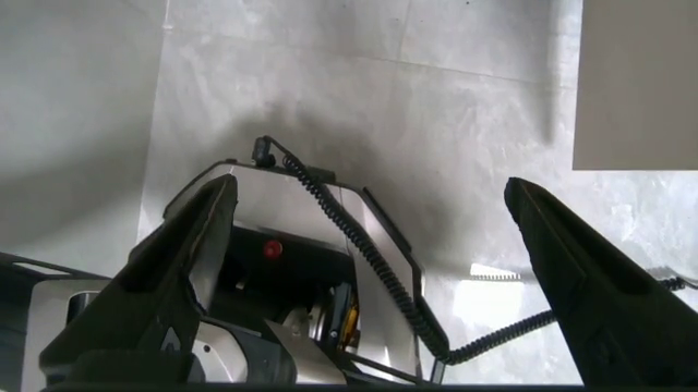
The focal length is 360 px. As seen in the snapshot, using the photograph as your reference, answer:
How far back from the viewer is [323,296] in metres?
0.549

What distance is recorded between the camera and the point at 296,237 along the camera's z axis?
0.556m

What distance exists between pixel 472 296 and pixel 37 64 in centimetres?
93.9

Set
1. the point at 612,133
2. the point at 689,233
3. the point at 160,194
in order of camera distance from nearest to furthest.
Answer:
1. the point at 612,133
2. the point at 689,233
3. the point at 160,194

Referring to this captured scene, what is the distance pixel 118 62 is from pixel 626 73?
903mm

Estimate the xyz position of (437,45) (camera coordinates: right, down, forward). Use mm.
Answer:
(187, -304, 717)

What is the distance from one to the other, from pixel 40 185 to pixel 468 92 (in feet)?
2.789

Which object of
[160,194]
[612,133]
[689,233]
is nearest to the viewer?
[612,133]

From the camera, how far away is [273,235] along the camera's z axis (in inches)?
22.28

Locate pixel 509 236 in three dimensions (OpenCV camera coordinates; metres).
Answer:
(0.339, 0.085, 0.733)

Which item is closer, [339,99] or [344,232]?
[344,232]

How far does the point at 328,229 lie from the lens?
0.540m

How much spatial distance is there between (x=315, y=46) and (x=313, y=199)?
0.407 metres

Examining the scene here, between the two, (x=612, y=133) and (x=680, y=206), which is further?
(x=680, y=206)

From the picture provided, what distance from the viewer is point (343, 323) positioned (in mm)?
534

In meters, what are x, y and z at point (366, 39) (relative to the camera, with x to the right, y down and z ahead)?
(0.046, -0.327, 0.748)

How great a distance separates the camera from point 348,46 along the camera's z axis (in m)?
0.759

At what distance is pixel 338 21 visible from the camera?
2.482 feet

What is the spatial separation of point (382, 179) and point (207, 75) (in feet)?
1.585

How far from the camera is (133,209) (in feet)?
2.995

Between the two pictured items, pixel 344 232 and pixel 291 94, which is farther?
pixel 291 94

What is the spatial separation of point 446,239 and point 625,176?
1.155ft

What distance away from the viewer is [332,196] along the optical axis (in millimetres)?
528
